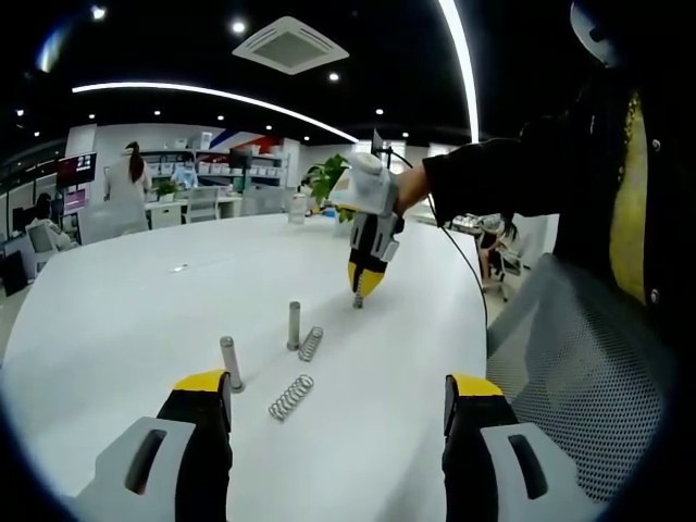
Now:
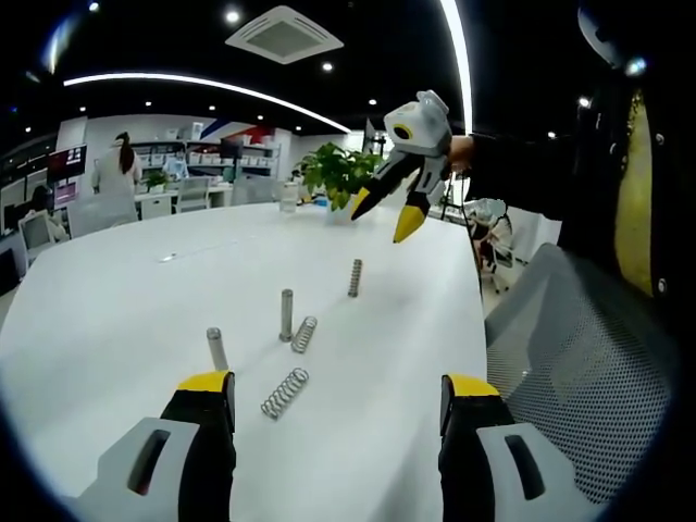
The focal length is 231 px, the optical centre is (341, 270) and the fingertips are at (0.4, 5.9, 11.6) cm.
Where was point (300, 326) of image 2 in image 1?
[307, 336]
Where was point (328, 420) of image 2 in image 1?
[332, 423]
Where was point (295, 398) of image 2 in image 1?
[301, 403]
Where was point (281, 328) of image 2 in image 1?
[288, 338]
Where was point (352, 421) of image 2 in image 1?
[355, 425]
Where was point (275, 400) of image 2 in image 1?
[282, 404]
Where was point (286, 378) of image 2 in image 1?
[292, 384]
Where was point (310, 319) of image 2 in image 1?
[316, 329]
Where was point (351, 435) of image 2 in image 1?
[354, 438]
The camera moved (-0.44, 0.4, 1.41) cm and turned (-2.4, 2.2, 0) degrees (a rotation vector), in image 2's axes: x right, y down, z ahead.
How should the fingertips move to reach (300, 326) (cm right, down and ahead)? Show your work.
Match in image 1: (307, 336)
Lens distortion: small
Corrected for the turn = (307, 336) rotated by (2.4, -2.2, 0) degrees = (298, 326)
Shift in x = 298 - 300 = -2 px, too small to triangulate
Estimated depth ≈ 25.3 cm
Right of the camera ≈ -4.6 cm
Down from the camera ≈ 6.4 cm
From the fingertips = (right, down, depth) - fingertips = (-4.6, 6.4, 25.3) - (0.4, 5.9, 11.6) = (-5.0, 0.5, 13.7) cm
Between the fingers? no
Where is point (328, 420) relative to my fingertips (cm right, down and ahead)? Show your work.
Match in image 1: (332, 423)
Lens distortion: too large to triangulate
Estimated depth ≈ 15.3 cm
Right of the camera ≈ -1.0 cm
Down from the camera ≈ 11.7 cm
From the fingertips = (right, down, depth) - fingertips = (-1.0, 11.7, 15.3) - (0.4, 5.9, 11.6) = (-1.4, 5.8, 3.7) cm
Between the fingers? no
